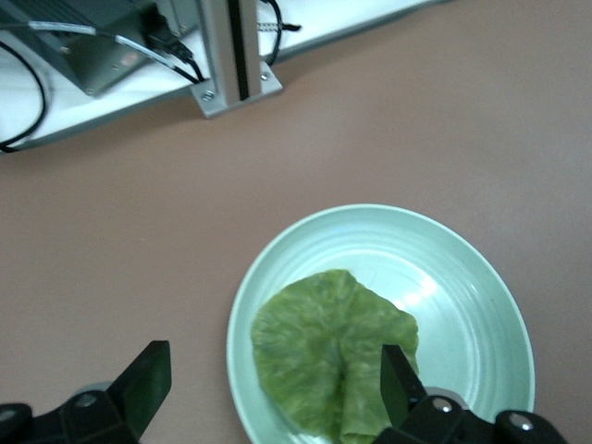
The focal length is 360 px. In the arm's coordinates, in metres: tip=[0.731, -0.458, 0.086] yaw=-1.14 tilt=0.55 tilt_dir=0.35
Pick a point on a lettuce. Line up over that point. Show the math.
Lettuce: at (333, 360)
Going straight down, the gripper lands at: (278, 374)
Error right in the image ≈ 0.036 m
Error up in the image ≈ 0.009 m
Image right, in the arm's axes = (cos(yaw), sin(yaw)) = (cos(-1.14), sin(-1.14)) = (0.418, -0.909)
Image up, in the arm's axes = (-sin(yaw), cos(yaw)) = (0.909, 0.418)
Move = error right × image right + error up × image up = 0.036 × (0.418, -0.909) + 0.009 × (0.909, 0.418) = (0.023, -0.029) m
Target = tip + move = (0.731, -0.458) + (0.023, -0.029) = (0.754, -0.487) m
Distance to move = √(0.023² + (-0.029)²) = 0.037 m
Lined up already (within 0.02 m)? 0.037 ≥ 0.02, so no
